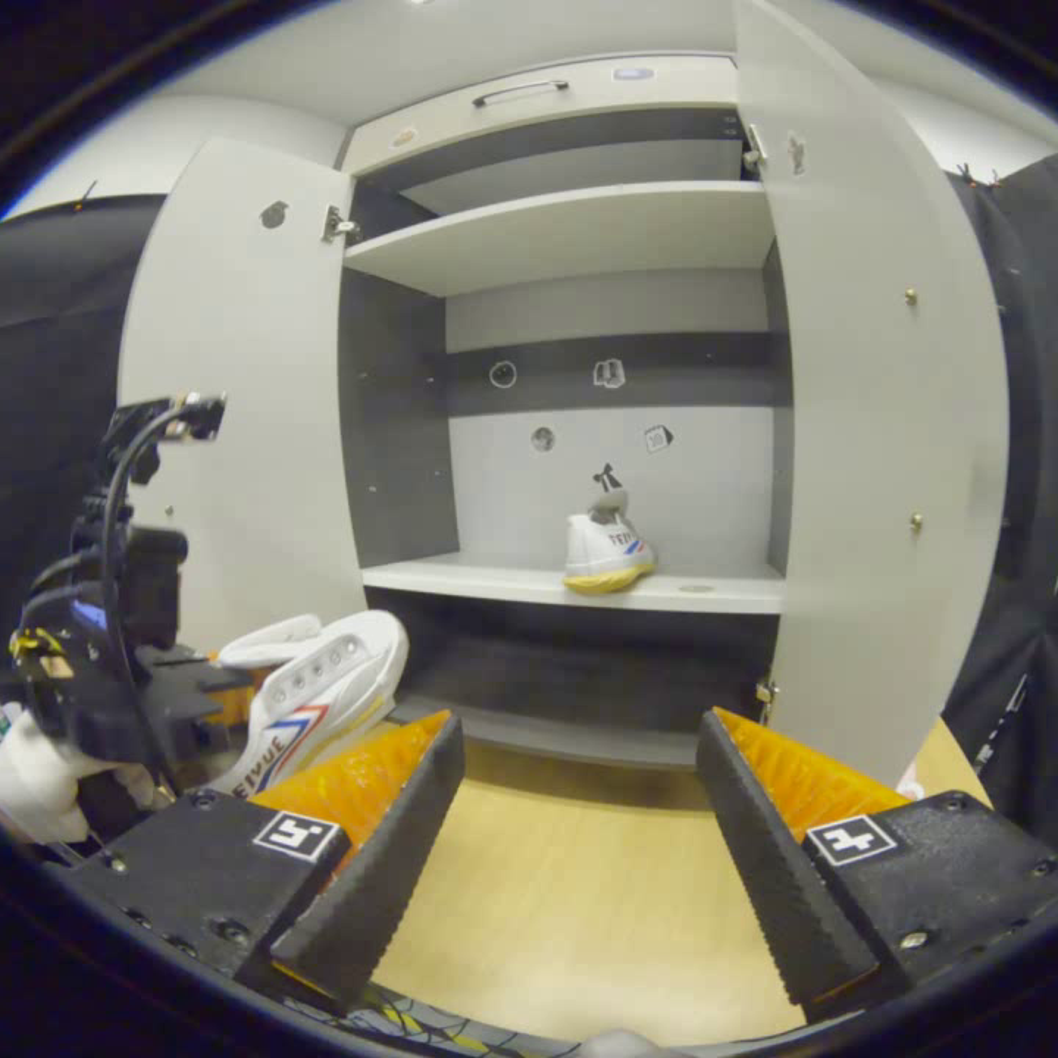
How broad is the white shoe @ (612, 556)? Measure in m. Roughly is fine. 0.07 meters.
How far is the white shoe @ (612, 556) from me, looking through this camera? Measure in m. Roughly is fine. 0.41 meters.
